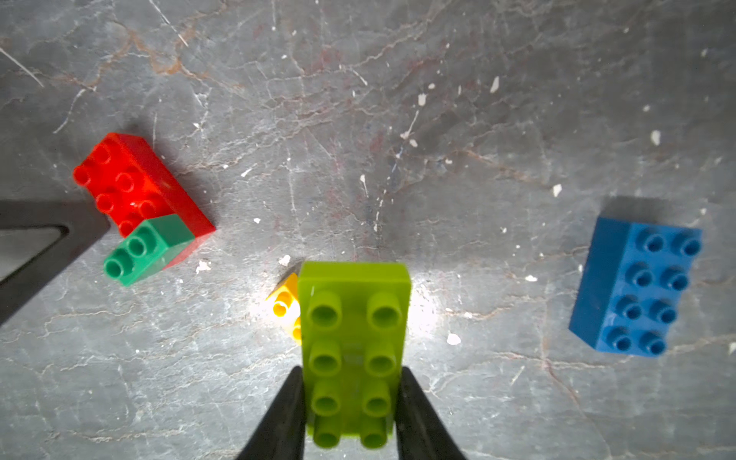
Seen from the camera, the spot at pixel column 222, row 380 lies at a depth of 17.5 cm.
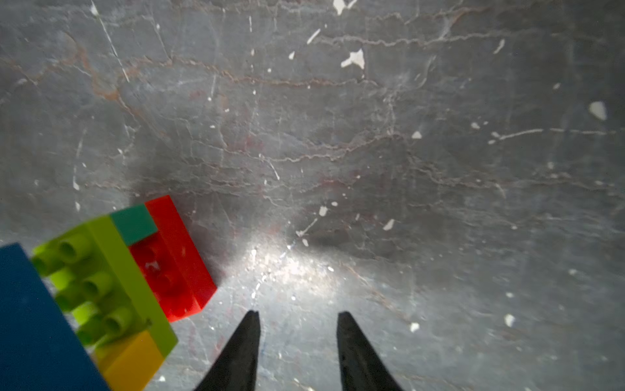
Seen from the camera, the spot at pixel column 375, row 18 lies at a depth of 10.2 cm.
